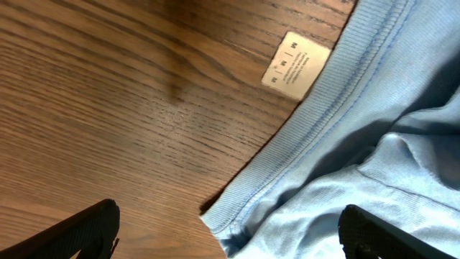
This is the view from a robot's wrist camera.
> How far is the fingertip position from the blue cloth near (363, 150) in centimeters? Number only.
8.8
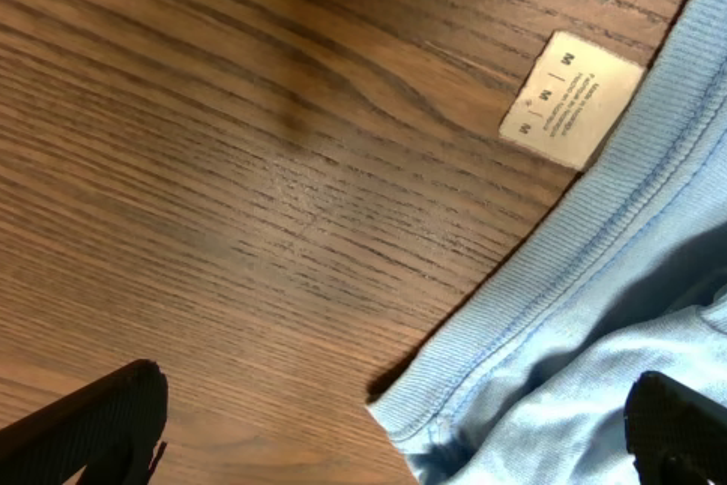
> How far is the fingertip position from the blue cloth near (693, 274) in centimeters? Number only.
9.2
